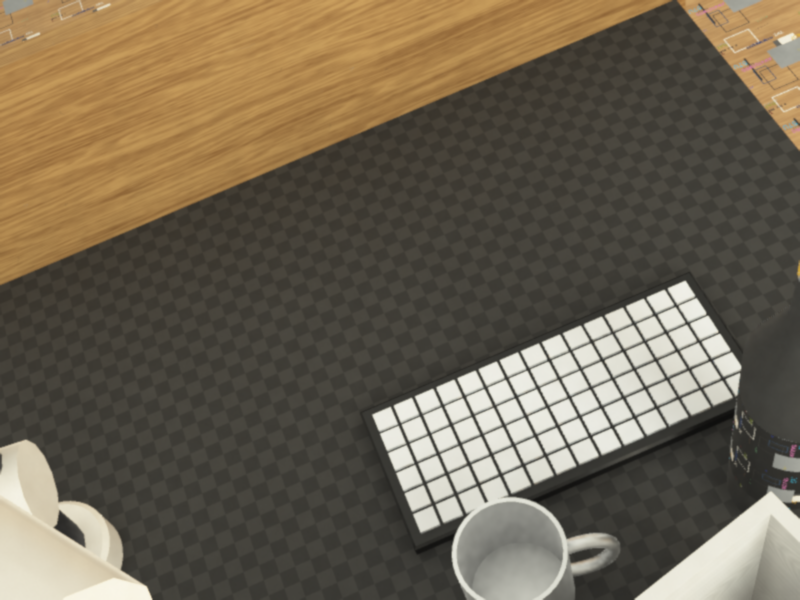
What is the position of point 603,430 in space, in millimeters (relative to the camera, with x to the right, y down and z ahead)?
(159, 102, 885)

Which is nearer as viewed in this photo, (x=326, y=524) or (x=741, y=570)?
(x=741, y=570)

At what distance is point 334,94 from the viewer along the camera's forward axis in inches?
41.98

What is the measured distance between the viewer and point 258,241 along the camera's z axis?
106.9 centimetres

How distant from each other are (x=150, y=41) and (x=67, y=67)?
0.234ft

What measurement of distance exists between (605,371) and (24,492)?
44.9 centimetres

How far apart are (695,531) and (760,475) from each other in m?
0.093

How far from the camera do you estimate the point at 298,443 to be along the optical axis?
945mm

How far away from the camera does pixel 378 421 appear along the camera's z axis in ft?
3.028

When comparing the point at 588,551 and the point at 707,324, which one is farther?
the point at 707,324

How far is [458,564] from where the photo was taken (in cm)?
78.2

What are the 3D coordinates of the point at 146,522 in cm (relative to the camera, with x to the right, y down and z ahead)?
(-20.9, 18.3, 93.2)

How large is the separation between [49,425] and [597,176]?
1.774ft

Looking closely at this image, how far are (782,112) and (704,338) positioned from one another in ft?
3.878

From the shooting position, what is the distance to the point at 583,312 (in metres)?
0.961

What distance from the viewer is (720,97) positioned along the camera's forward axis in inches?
41.62

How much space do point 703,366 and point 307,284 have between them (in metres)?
0.358

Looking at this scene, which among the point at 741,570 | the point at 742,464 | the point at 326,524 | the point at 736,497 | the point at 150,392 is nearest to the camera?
the point at 741,570

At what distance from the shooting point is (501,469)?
88.0 cm

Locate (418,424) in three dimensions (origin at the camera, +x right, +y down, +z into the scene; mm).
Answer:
(15, 101, 915)

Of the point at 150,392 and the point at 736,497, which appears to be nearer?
the point at 736,497

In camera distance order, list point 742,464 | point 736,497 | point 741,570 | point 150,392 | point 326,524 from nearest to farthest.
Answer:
point 741,570 < point 742,464 < point 736,497 < point 326,524 < point 150,392

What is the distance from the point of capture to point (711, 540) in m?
0.666
